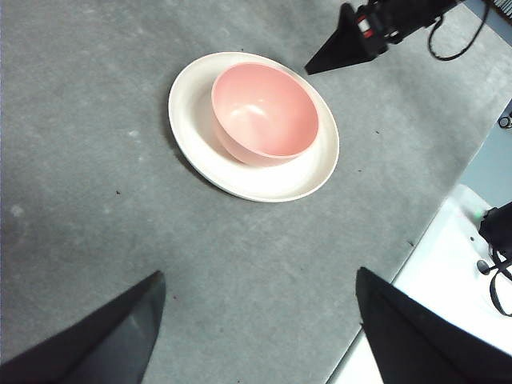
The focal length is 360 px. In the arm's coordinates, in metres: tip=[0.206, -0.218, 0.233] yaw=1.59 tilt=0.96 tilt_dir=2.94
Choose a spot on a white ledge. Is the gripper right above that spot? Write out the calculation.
White ledge: at (448, 264)
Spot straight below the gripper: (187, 366)
Gap right in the picture ≈ 0.299 m
Gap up in the picture ≈ 0.122 m
Picture right, in the arm's axes = (cos(yaw), sin(yaw)) = (cos(1.59), sin(1.59)) = (-0.019, 1.000)
Picture up, in the arm's axes = (-sin(yaw), cos(yaw)) = (-1.000, -0.019)
Move = gap right × picture right + gap up × picture up = 0.299 × (-0.019, 1.000) + 0.122 × (-1.000, -0.019) = (-0.128, 0.297) m
Goal = tip + move = (0.206, -0.218) + (-0.128, 0.297) = (0.078, 0.079) m
Length of the move = √((-0.128)² + 0.297²) = 0.323 m
Lined up (within 0.02 m)? 0.323 ≥ 0.02, so no
